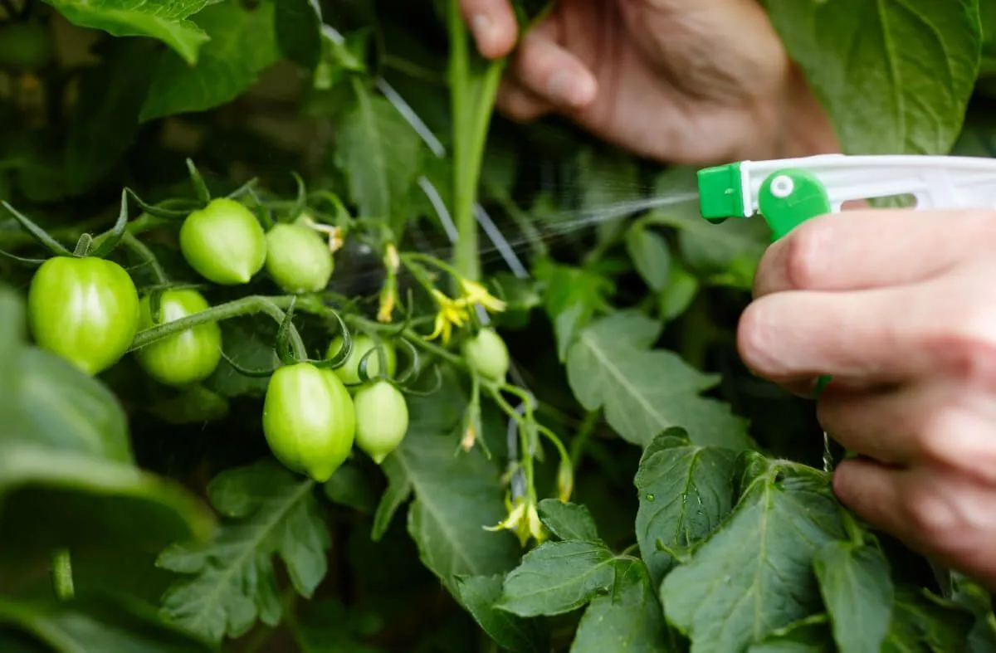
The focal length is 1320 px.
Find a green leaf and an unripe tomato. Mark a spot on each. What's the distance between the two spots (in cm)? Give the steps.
Green leaf: pixel (447, 494), depth: about 53.6 cm
Unripe tomato: pixel (84, 310), depth: about 39.3 cm
Offset across the image: about 12.6 cm
Depth offset = 53.6 - 39.3 = 14.3 cm
Straight-line distance = sqrt(offset across the image^2 + depth offset^2) = sqrt(12.6^2 + 14.3^2) = 19.1 cm
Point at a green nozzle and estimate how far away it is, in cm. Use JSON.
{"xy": [720, 192], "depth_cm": 47.9}
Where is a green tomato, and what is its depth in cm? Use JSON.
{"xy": [309, 420], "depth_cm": 42.1}
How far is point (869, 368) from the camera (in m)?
0.41
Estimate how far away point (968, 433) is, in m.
0.39
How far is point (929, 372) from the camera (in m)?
0.40
